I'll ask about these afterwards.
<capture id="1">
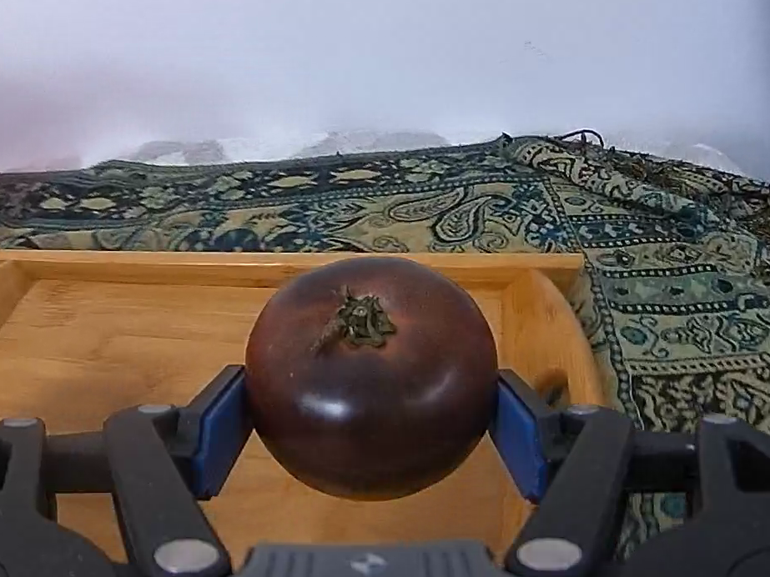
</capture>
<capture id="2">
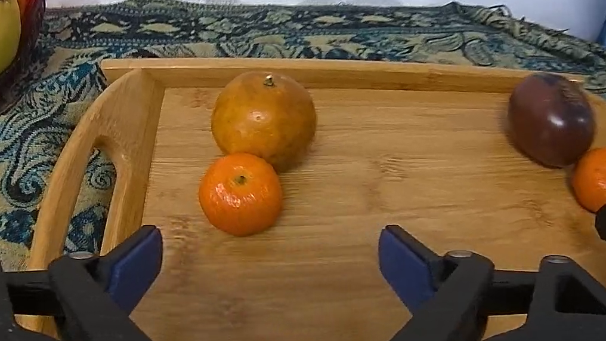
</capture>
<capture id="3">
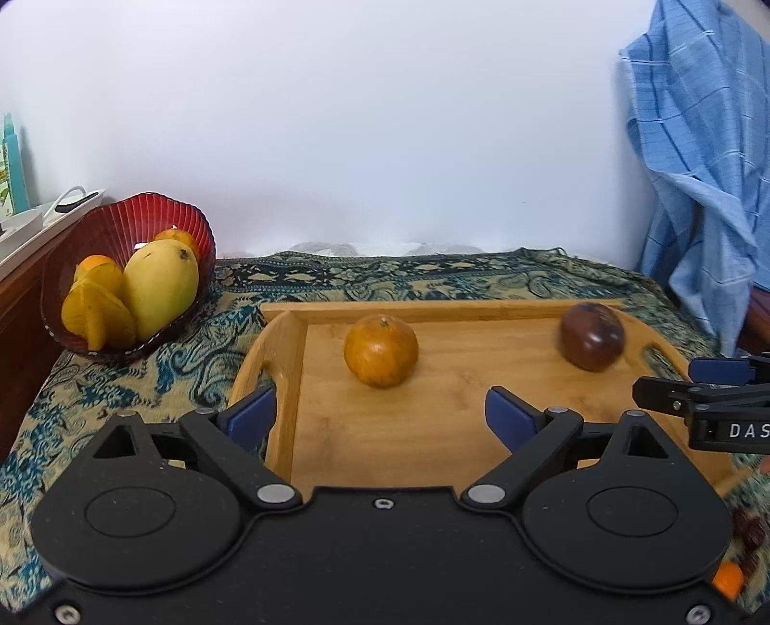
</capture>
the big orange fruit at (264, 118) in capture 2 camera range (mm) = 207
